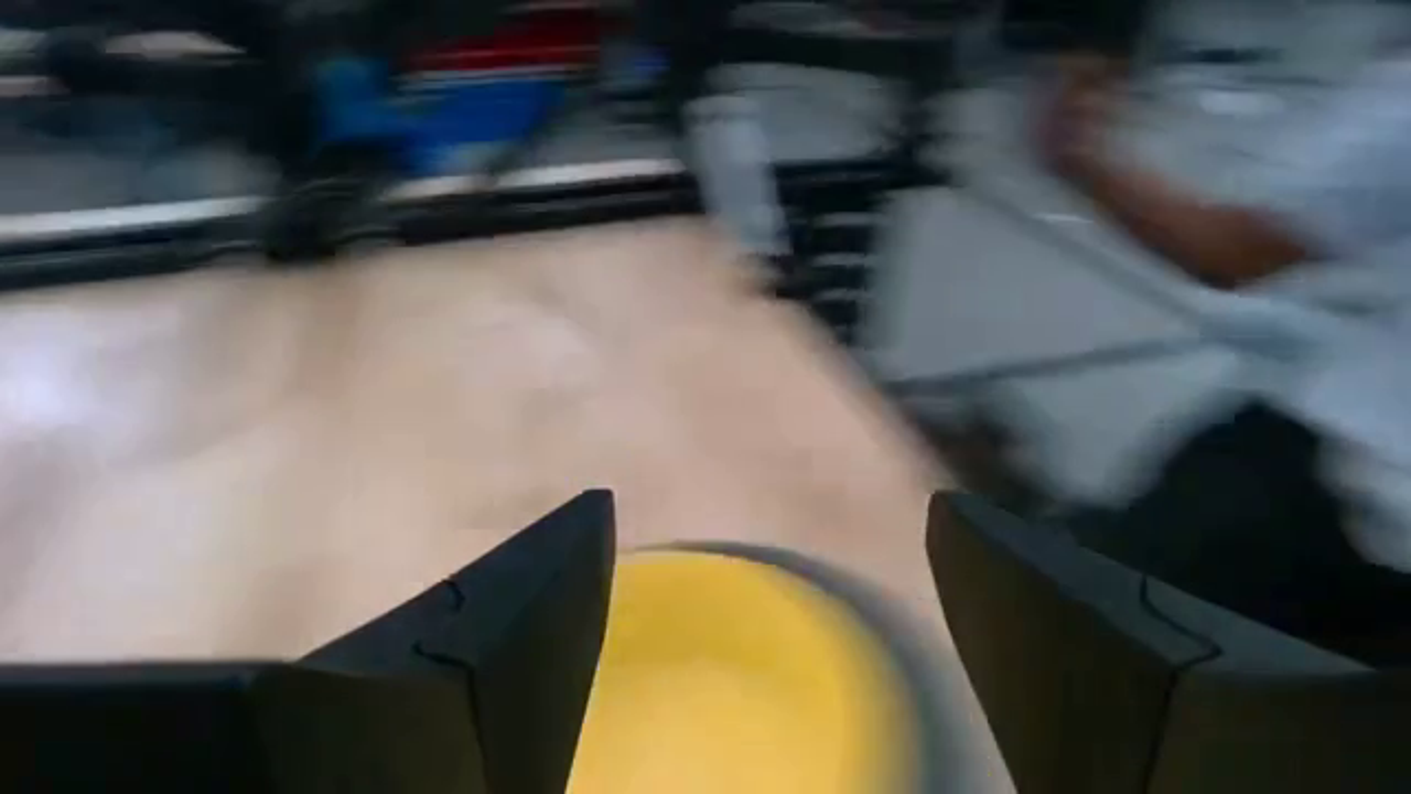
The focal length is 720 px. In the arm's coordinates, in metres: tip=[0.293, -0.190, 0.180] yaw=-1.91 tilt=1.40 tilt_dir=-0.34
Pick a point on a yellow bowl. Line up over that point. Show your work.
Yellow bowl: pixel (733, 664)
Where the gripper would land: below the picture
Error right in the picture ~ 0.002 m
Error up in the picture ~ 0.094 m
Picture right, in the arm's axes = (cos(yaw), sin(yaw)) = (cos(-1.91), sin(-1.91)) = (-0.333, -0.943)
Picture up, in the arm's axes = (-sin(yaw), cos(yaw)) = (0.943, -0.333)
Move = error right * picture right + error up * picture up = 0.002 * (-0.333, -0.943) + 0.094 * (0.943, -0.333) = (0.088, -0.033) m
New position = tip + move = (0.293, -0.190) + (0.088, -0.033) = (0.381, -0.223) m
Length of the move = sqrt(0.088**2 + (-0.033)**2) = 0.094 m
Lined up already (within 0.02 m)? 0.094 >= 0.02, so no
